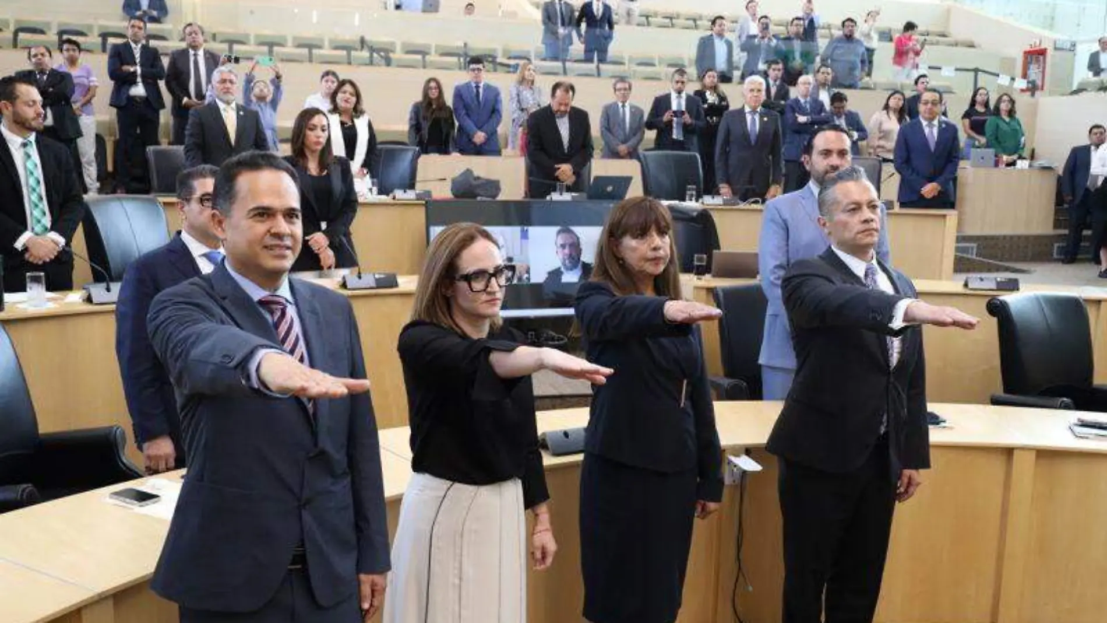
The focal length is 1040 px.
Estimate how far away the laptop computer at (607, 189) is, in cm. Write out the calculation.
Opposite edges: (588, 187), (629, 188)
Actual size ~ 24.4 cm
Apparent size = sqrt((629 - 588)**2 + (188 - 187)**2) = 41 px
Depth = focal length * actual size / apparent size = 1040 * 24.4 / 41 = 618.9 cm
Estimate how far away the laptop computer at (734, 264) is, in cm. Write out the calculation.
Opposite edges: (711, 264), (757, 265)
Actual size ~ 21.5 cm
Apparent size = sqrt((757 - 711)**2 + (265 - 264)**2) = 46 px
Depth = focal length * actual size / apparent size = 1040 * 21.5 / 46 = 486.1 cm
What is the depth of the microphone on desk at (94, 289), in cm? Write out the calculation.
Opposite edges: (69, 251), (119, 289)
Actual size ~ 23.7 cm
Apparent size = sqrt((119 - 69)**2 + (289 - 251)**2) = 63 px
Depth = focal length * actual size / apparent size = 1040 * 23.7 / 63 = 391.2 cm
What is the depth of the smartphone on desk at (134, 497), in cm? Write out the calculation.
Opposite edges: (109, 495), (160, 498)
Actual size ~ 11.4 cm
Apparent size = sqrt((160 - 109)**2 + (498 - 495)**2) = 51 px
Depth = focal length * actual size / apparent size = 1040 * 11.4 / 51 = 232.5 cm
